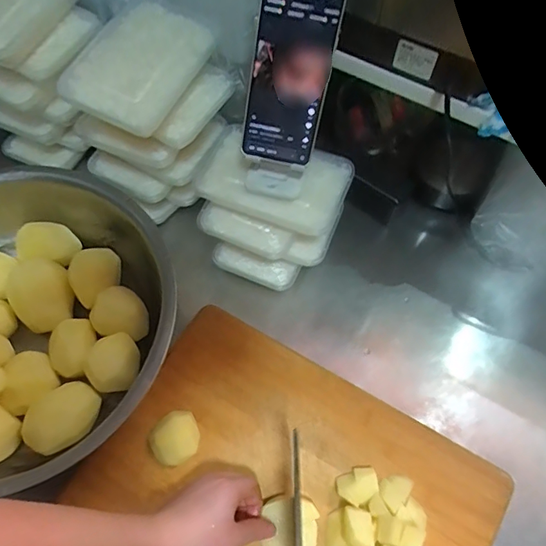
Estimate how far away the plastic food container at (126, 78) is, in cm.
50.6
